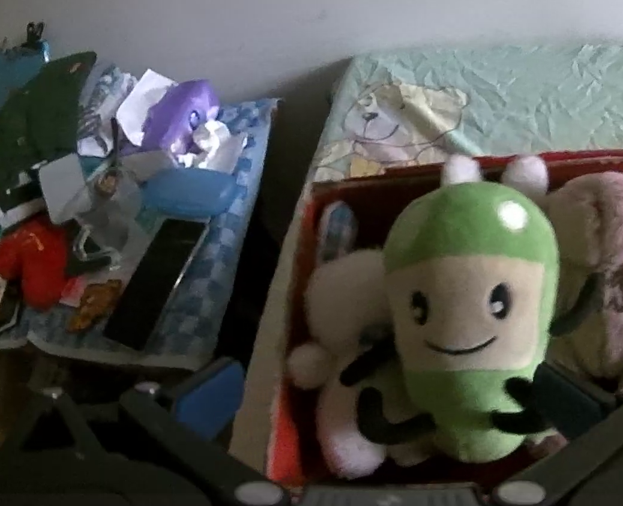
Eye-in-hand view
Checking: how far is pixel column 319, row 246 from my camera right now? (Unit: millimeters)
279 mm

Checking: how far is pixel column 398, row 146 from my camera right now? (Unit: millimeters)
476 mm

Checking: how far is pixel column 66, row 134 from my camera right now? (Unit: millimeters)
529 mm

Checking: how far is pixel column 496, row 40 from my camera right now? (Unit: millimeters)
550 mm

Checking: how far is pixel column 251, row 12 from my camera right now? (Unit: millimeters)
606 mm

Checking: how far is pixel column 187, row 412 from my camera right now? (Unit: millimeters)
106 mm

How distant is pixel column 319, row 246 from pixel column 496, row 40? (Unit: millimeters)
477 mm

